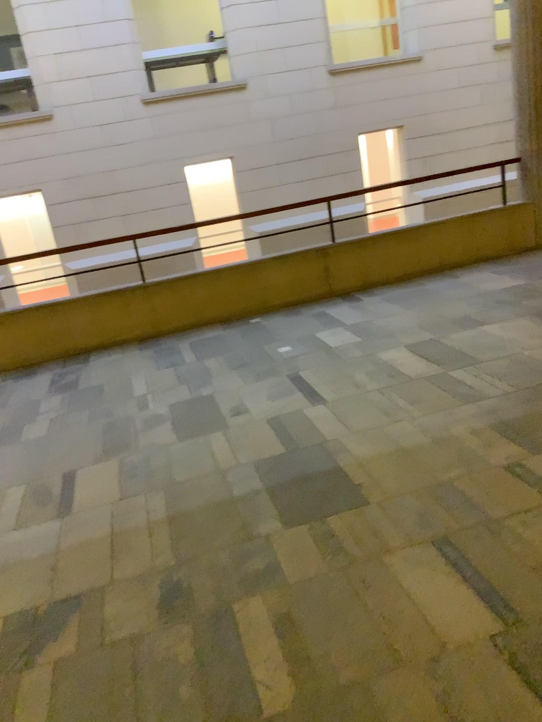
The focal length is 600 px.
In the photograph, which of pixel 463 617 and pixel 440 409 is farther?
pixel 440 409

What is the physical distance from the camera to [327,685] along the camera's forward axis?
1.62 metres

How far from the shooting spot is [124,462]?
10.2 ft

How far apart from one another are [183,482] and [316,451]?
0.65 m

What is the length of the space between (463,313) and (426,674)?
3357 millimetres

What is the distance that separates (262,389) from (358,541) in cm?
168

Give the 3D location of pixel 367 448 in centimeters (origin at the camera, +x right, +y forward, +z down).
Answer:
(46, 283, 45)

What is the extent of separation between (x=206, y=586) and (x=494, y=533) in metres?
1.02

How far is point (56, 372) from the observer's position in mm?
4906

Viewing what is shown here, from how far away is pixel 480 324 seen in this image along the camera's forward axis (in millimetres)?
4250

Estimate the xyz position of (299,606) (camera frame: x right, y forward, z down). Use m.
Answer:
(0.09, 1.93, 0.81)

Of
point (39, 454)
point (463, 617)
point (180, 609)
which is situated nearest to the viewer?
point (463, 617)

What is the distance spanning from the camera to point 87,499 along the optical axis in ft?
9.25

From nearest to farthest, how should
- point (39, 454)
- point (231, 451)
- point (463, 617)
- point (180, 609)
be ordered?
point (463, 617)
point (180, 609)
point (231, 451)
point (39, 454)

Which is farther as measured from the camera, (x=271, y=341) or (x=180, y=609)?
(x=271, y=341)

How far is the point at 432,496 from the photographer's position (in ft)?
7.78

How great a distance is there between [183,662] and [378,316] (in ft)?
11.7

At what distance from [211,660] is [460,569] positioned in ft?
2.74

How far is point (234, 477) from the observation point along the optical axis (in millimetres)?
2803

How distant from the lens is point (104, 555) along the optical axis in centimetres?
236

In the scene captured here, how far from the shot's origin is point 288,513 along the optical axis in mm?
2438

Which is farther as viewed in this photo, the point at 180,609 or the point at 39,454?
the point at 39,454

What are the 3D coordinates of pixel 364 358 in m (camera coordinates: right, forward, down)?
(0.62, 3.97, 0.03)
